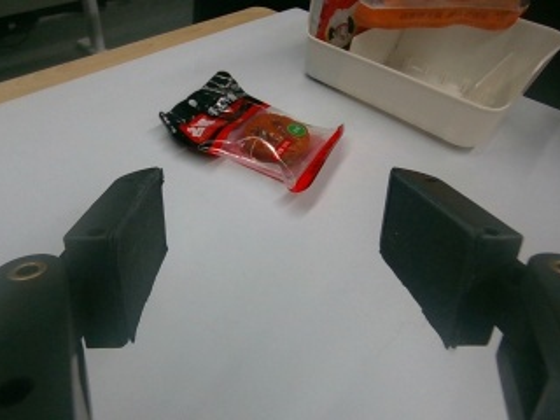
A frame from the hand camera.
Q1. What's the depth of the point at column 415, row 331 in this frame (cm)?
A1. about 24.7 cm

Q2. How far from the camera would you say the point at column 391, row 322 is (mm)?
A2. about 248 mm

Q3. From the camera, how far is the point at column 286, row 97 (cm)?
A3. about 42.5 cm

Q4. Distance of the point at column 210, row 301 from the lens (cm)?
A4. about 23.7 cm

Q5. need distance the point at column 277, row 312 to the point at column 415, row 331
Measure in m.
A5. about 0.089 m

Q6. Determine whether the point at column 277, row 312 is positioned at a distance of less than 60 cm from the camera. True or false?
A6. true

